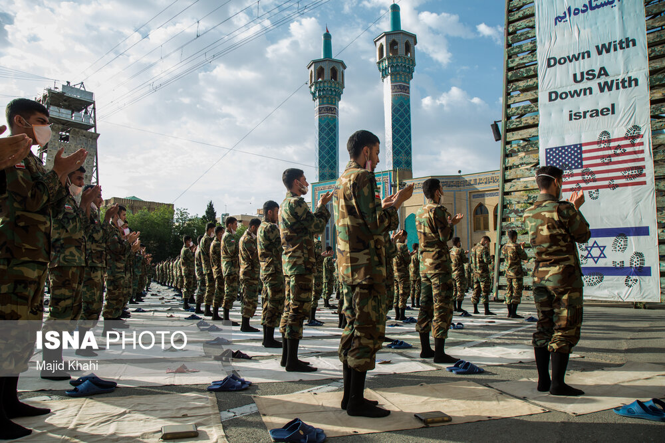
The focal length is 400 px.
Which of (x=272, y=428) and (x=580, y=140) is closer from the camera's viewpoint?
(x=272, y=428)

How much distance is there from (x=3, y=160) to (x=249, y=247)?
15.9 ft

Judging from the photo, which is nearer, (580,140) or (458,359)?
(458,359)

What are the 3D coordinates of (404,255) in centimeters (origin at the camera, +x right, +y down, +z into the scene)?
(178, 84, 977)

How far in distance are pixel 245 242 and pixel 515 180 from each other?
8304mm

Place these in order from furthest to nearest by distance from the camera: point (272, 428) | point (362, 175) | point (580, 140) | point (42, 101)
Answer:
point (42, 101)
point (580, 140)
point (362, 175)
point (272, 428)

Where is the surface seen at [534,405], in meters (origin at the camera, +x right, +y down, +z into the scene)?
(1.54, 1.41, 3.02)

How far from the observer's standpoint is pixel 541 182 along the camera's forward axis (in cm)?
373

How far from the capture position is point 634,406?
280cm

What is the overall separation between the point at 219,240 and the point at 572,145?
8523 mm

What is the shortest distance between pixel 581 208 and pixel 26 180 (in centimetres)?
1027

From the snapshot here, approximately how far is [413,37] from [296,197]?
4198 centimetres

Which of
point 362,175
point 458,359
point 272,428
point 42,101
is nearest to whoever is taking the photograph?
point 272,428

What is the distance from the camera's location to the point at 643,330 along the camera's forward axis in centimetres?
682

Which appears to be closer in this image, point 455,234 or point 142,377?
point 142,377

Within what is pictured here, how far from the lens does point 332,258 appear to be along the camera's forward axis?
548 inches

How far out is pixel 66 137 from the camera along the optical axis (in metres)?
44.5

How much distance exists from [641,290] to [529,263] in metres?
3.06

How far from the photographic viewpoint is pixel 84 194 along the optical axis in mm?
4410

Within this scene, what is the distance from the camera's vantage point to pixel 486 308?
980 cm

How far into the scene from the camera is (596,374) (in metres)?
3.89

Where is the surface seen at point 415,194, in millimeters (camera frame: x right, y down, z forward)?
(6631, -2166, 31422)

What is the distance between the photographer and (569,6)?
9367mm
